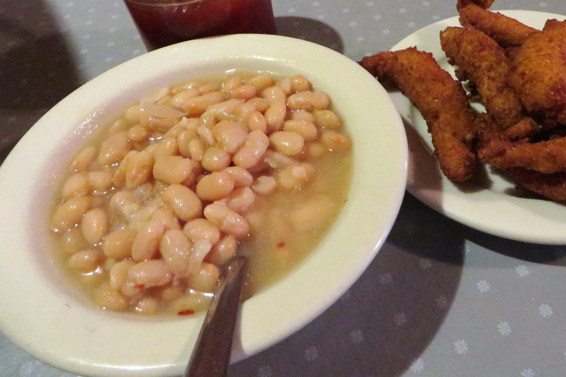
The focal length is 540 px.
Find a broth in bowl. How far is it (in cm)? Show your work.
Location: (203, 191)
Opposite edges: (63, 260), (340, 122)
Span in pixels = √((340 - 63)² + (260 - 122)²) = 309 px
Physical span ≈ 13.0 cm
Depth = focal length · physical span / span in pixels = 540 · 13.0 / 309 = 22.7 cm
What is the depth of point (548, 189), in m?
0.232
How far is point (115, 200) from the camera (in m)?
0.227
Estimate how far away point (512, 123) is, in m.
0.253
